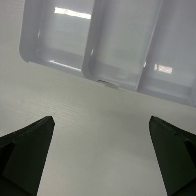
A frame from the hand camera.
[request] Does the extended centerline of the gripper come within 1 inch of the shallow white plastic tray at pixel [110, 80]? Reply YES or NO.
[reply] NO
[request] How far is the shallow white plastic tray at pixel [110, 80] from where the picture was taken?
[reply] ~10.0 inches
